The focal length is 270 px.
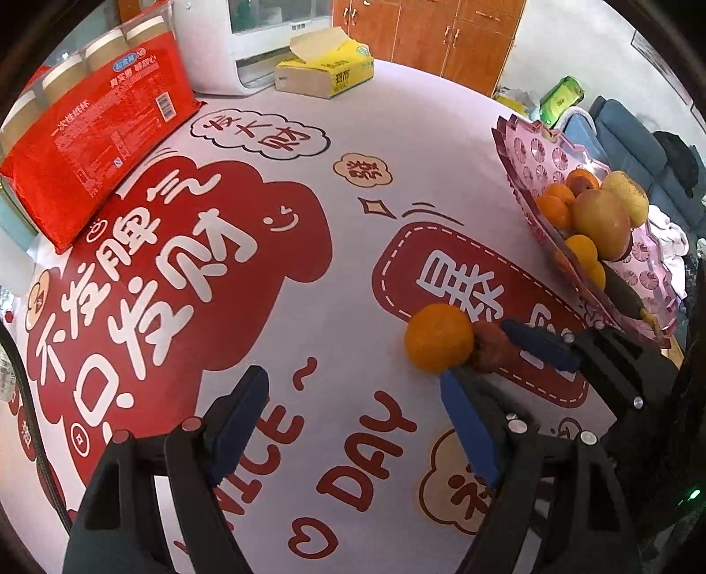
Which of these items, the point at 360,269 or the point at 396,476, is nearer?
the point at 396,476

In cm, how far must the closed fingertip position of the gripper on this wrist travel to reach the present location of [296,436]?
5.1

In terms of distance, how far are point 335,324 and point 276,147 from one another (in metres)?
0.20

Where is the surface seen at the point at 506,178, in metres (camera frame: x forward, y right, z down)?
(0.250, 0.177, -0.139)

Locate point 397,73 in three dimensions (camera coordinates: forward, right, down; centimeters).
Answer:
(37.5, 8.7, -42.7)

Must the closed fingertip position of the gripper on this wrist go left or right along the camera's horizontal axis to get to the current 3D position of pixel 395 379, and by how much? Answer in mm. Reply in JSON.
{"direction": "right", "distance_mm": 26}

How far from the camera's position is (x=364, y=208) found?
0.681 ft

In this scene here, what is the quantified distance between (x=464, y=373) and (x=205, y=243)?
7.62 inches

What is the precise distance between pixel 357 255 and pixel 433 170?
13.4 cm

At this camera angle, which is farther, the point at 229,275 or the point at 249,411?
the point at 229,275

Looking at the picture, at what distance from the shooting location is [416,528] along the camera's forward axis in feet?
0.37

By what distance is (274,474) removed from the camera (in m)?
0.12

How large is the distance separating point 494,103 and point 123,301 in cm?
63.4

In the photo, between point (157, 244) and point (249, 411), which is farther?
point (157, 244)

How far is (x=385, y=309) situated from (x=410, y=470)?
0.330ft

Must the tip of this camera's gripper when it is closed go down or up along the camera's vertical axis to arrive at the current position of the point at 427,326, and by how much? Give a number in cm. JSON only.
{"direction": "up", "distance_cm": 2.1}

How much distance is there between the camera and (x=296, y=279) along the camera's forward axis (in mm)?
177

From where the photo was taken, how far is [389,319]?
0.17 meters

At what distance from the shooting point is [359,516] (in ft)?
0.38

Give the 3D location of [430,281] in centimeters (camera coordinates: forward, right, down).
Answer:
(18.3, 5.5, -1.3)

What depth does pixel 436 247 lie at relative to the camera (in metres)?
0.20

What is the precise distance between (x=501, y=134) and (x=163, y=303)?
0.961 feet

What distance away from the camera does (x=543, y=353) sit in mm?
131

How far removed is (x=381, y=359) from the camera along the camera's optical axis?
0.518 feet

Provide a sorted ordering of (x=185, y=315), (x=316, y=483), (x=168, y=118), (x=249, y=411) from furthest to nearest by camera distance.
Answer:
(x=168, y=118), (x=185, y=315), (x=316, y=483), (x=249, y=411)

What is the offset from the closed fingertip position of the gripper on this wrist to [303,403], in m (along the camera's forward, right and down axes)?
(0.013, -0.027, 0.024)

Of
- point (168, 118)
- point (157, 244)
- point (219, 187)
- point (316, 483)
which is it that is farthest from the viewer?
point (168, 118)
